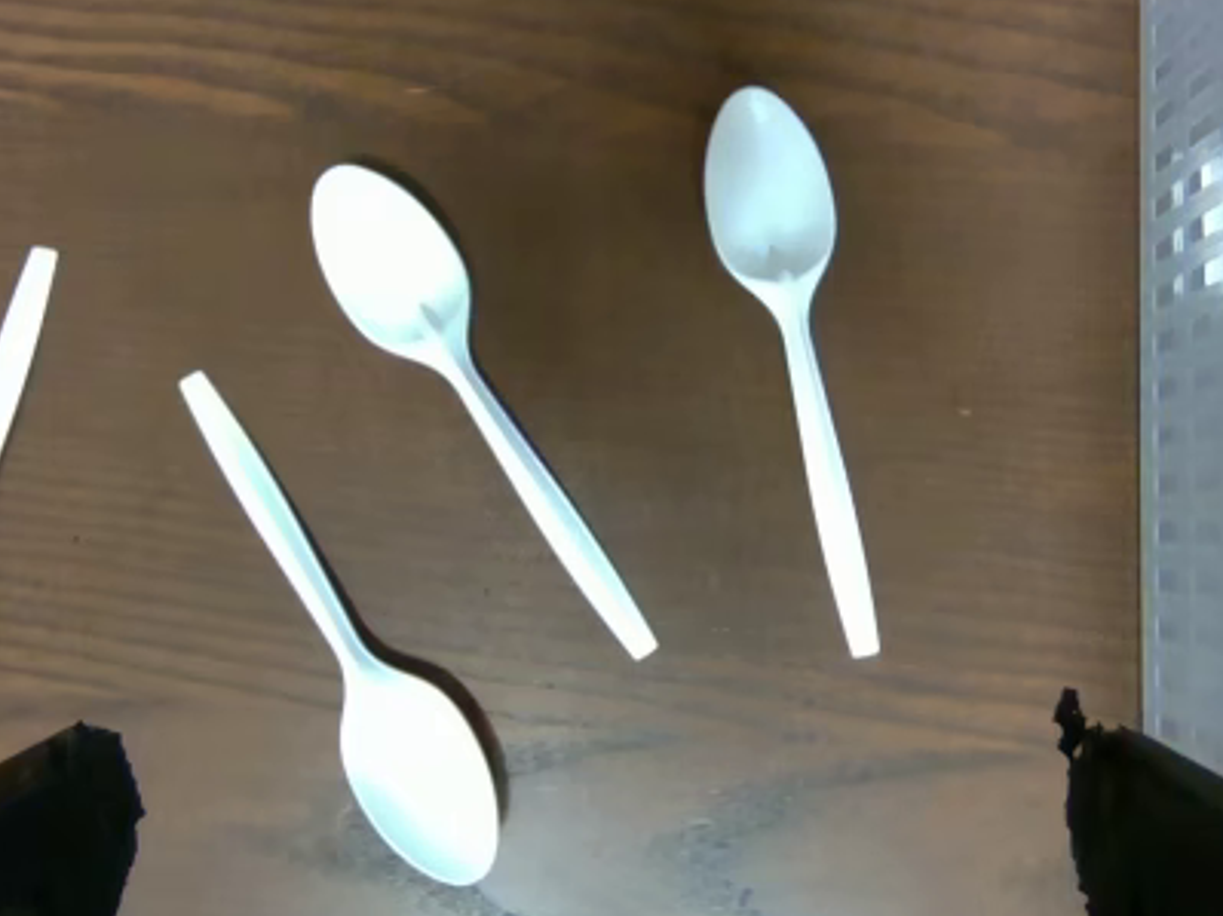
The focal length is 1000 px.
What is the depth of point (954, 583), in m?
0.29
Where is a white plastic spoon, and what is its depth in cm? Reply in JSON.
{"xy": [770, 197], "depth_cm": 29.4}
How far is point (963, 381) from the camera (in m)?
0.30
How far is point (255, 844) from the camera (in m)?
0.29
